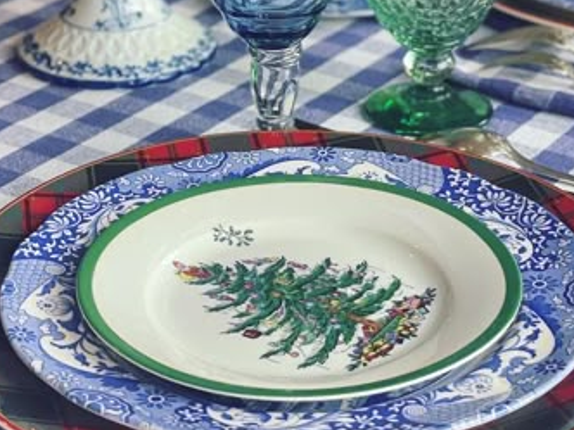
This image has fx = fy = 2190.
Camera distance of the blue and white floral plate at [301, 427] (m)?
0.924 m.
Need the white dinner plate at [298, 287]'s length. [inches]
8.2 in.
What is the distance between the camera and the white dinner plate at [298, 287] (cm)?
104.0 cm.
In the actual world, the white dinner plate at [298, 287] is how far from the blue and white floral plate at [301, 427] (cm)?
12.4 cm.
